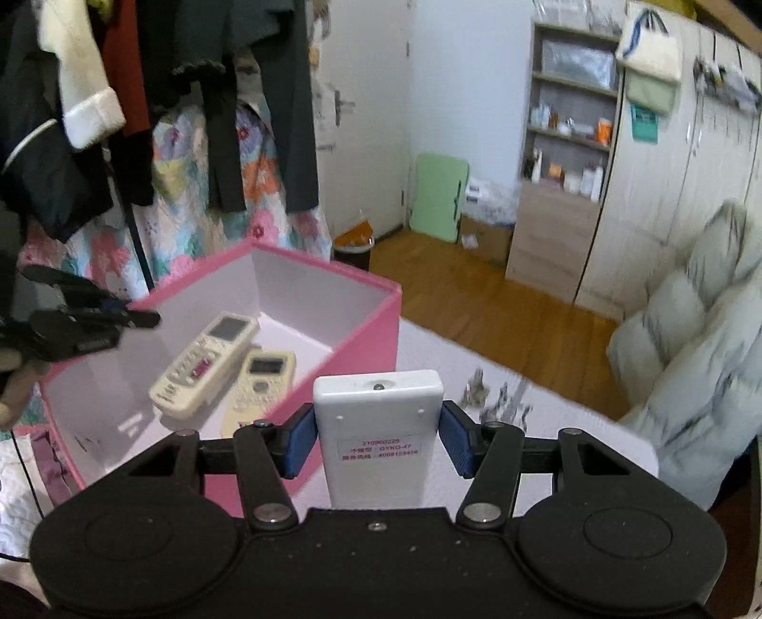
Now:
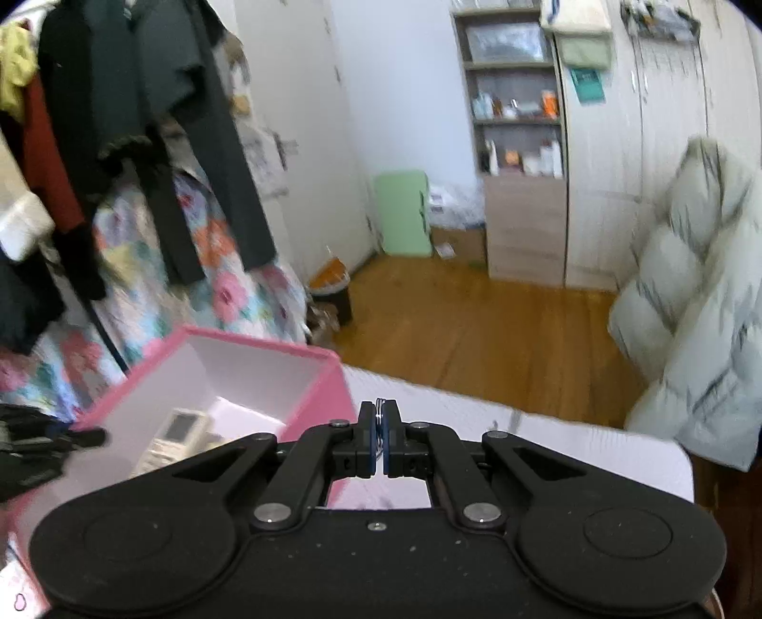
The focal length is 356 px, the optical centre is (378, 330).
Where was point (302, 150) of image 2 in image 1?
[357, 112]
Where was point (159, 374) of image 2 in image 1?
[218, 276]
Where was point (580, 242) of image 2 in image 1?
[599, 267]
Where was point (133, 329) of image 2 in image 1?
[166, 242]
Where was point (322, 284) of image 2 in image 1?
[347, 243]
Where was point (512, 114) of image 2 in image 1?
[566, 131]
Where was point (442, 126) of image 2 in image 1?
[496, 124]
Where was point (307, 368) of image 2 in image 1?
[369, 297]
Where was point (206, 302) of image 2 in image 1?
[239, 232]
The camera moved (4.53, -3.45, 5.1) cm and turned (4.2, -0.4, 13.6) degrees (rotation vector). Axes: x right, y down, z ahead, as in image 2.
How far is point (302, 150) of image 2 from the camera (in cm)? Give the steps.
Match in image 1: (357, 112)
Lens distortion: too large to triangulate
Depth ≈ 168.6 cm
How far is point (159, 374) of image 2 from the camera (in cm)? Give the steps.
Match in image 1: (218, 276)
Lens distortion: too large to triangulate
Depth ≈ 31.4 cm
